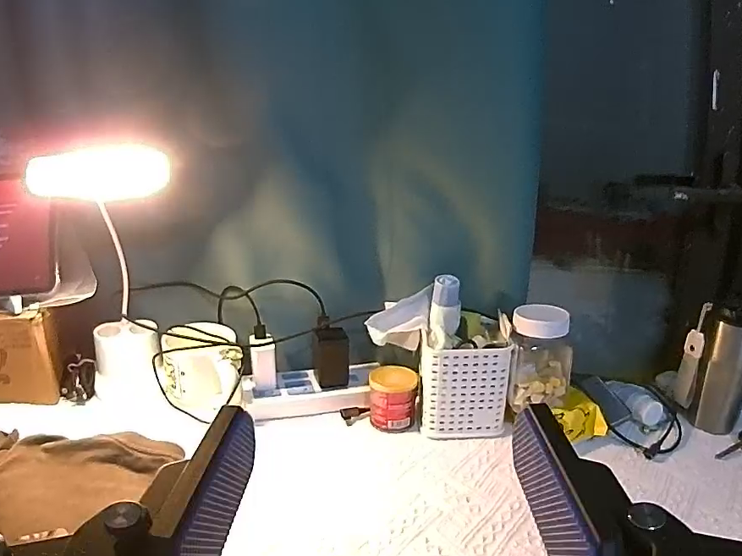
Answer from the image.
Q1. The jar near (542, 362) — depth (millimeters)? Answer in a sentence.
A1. The jar near (542, 362) is at a depth of 558 mm.

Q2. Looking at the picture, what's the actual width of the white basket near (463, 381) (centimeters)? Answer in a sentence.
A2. Width-wise, the white basket near (463, 381) comes in at 9.5 cm.

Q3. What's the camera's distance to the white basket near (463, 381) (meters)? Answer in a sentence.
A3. The white basket near (463, 381) has a depth from the camera of 0.560 m.

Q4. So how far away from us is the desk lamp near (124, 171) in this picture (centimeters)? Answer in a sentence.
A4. The estimated depth of the desk lamp near (124, 171) from the camera is 49.8 cm.

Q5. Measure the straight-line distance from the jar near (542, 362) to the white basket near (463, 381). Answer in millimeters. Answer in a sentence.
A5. Measured point to point, the jar near (542, 362) and the white basket near (463, 381) are 92 mm apart.

